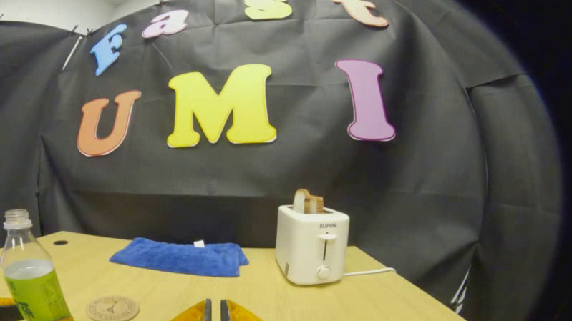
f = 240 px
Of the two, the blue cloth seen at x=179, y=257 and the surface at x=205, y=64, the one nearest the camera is the blue cloth seen at x=179, y=257.
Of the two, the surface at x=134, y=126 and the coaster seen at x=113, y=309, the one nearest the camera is the coaster seen at x=113, y=309.
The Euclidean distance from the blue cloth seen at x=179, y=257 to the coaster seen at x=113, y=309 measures 27.8 cm.
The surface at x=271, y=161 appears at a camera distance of 66.5 cm.
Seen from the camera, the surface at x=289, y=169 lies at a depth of 65.9 cm.
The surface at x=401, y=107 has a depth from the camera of 65.7 cm.
